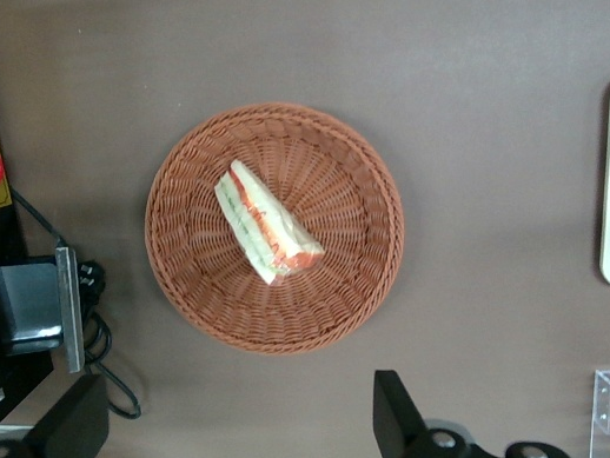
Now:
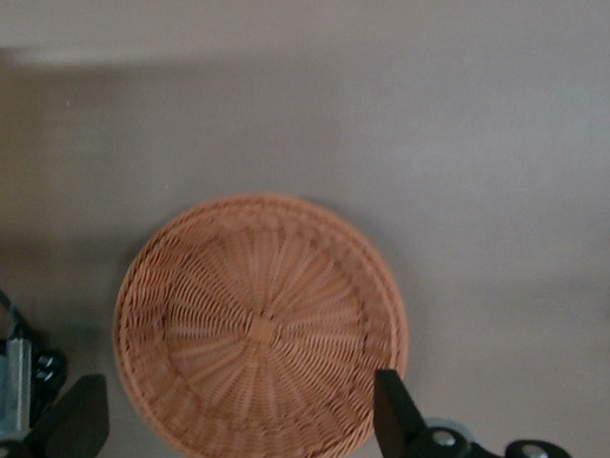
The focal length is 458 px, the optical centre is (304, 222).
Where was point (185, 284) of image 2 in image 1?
[204, 192]
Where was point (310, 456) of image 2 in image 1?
[324, 331]
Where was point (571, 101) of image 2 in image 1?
[547, 0]
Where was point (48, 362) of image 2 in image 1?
[89, 270]
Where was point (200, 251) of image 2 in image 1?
[215, 161]
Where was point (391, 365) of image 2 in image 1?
[390, 249]
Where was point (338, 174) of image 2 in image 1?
[335, 83]
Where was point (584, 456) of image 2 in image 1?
[558, 319]
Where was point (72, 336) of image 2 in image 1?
[106, 247]
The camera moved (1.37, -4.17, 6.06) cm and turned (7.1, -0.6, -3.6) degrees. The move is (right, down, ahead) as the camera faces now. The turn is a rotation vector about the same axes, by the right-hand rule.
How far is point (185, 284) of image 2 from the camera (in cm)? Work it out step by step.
In image 1: (204, 192)
Lens distortion: small
Corrected for the turn = (204, 192) rotated by (-7.1, 0.6, 3.6) degrees = (209, 243)
Disparity in y = 243 - 284 = -41 px
Pixels from centre = 243 - 222 = 21 px
Depth = (focal length * move down - pixels from centre * move ahead) / disparity = (458 * (-4.17) - 21 * 6.06) / (-41) = (-1909.86 - 127.26) / (-41) = -2037.12 / (-41) = 49.7 cm
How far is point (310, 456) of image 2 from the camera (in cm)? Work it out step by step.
In image 1: (324, 331)
Lens distortion: small
Corrected for the turn = (324, 331) rotated by (-7.1, 0.6, 3.6) degrees = (321, 394)
Disparity in y = 394 - 456 = -62 px
Pixels from centre = 394 - 222 = 172 px
Depth = (focal length * move down - pixels from centre * move ahead) / disparity = (458 * (-4.17) - 172 * 6.06) / (-62) = (-1909.86 - 1042.32) / (-62) = -2952.18 / (-62) = 47.6 cm
